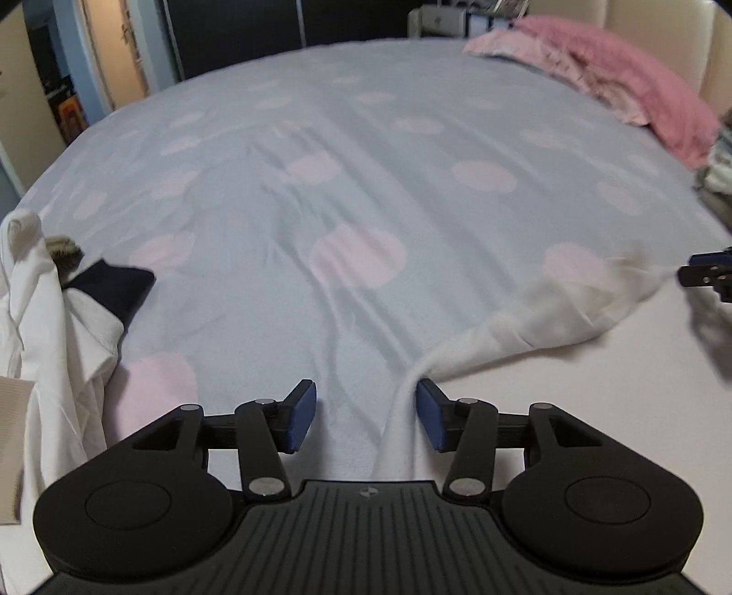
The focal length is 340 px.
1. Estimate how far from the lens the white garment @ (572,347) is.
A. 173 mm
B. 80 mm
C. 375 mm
A.
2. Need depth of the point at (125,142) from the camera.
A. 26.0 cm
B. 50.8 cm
B.
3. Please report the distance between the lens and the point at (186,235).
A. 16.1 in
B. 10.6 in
B.
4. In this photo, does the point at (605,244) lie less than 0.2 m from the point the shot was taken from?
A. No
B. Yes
A.
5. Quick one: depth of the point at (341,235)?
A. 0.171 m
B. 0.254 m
B.
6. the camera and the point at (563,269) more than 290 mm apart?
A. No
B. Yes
A.
